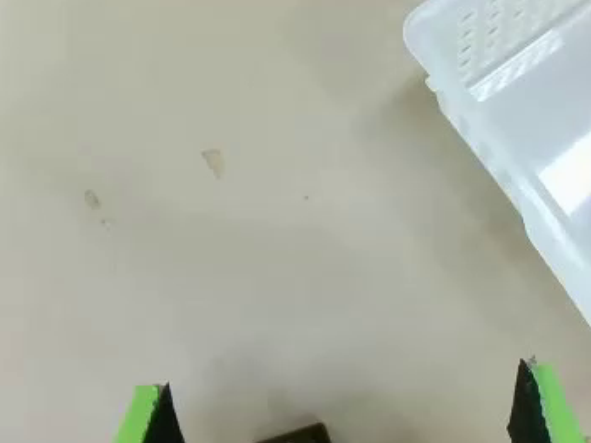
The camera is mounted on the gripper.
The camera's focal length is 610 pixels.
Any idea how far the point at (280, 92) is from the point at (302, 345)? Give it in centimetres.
10.7cm
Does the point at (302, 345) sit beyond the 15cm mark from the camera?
yes
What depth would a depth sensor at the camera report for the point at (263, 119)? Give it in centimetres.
25.7cm
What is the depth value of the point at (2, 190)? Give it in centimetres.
27.8cm
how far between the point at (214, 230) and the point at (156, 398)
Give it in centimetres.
13.1cm
